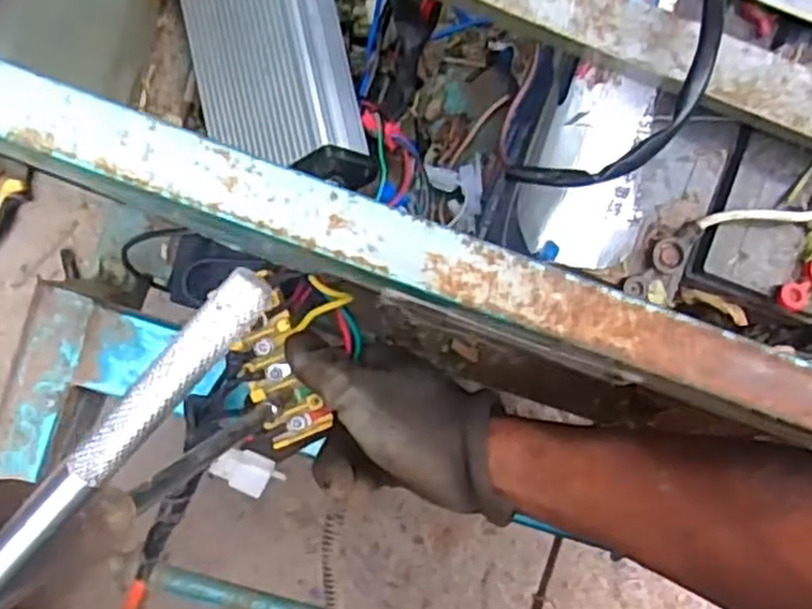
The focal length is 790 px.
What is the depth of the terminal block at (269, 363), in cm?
43.5
